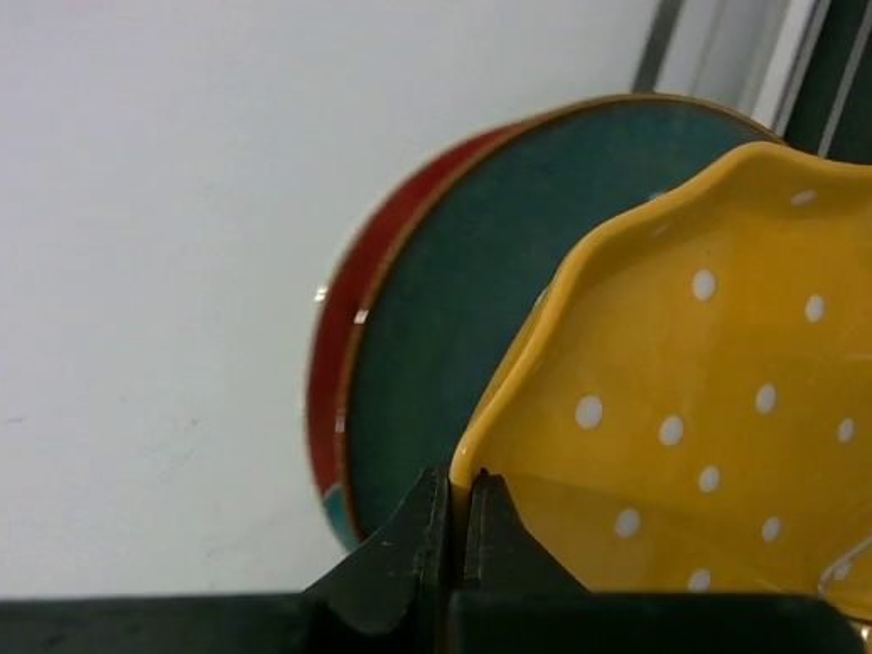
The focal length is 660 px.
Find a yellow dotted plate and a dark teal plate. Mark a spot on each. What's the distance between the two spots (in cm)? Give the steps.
Yellow dotted plate: pixel (748, 405), depth ≈ 19.4 cm
Dark teal plate: pixel (461, 285), depth ≈ 20.6 cm
Difference across the image ≈ 9.3 cm
Depth difference = 20.6 − 19.4 = 1.2 cm
Straight-line distance = √(difference across the image² + depth difference²) = √(9.3² + 1.2²) = 9.4 cm
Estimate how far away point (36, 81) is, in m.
0.32
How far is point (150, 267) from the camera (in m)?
0.36
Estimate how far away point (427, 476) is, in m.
0.14
